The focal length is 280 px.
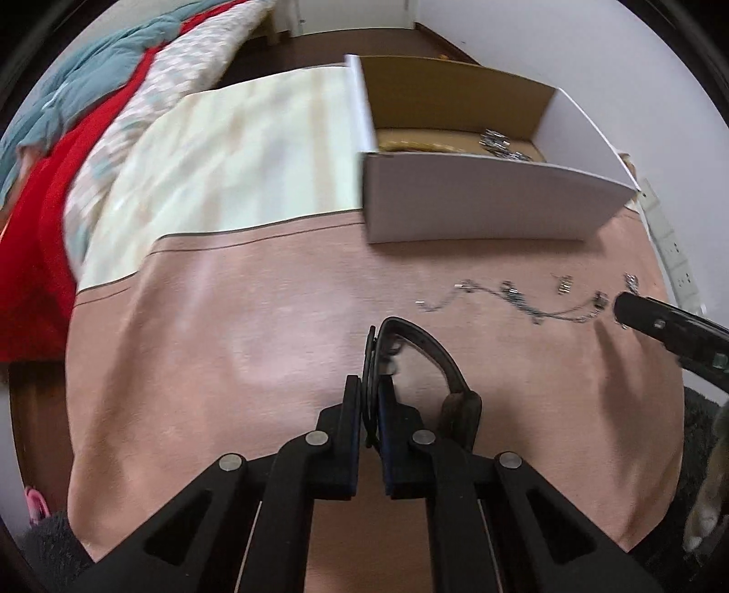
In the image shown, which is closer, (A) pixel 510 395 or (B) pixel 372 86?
(A) pixel 510 395

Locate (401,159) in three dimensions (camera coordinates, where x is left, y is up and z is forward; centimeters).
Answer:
(-1.4, 6.0, 10.0)

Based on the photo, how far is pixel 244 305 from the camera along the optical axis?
14.9 centimetres

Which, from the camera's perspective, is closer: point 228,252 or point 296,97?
point 228,252

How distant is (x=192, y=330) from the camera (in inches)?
5.60

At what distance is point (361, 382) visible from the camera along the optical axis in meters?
0.12

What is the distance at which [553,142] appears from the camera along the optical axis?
0.17m

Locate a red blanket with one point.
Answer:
(41, 219)

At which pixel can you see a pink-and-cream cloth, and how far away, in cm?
(228, 297), 15.0 cm

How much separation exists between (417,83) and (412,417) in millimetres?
218

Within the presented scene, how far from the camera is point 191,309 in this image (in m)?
0.14

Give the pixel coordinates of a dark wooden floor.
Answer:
(319,50)

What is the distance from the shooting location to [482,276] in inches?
6.19

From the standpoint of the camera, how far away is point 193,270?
0.499 feet

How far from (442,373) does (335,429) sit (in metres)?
0.07

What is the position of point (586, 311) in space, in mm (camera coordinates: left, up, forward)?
(-153, -2, 151)

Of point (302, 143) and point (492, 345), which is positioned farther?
point (302, 143)

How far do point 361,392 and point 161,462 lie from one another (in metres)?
0.14

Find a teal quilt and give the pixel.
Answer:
[69,91]

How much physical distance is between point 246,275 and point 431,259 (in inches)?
4.33

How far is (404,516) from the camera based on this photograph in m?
0.12
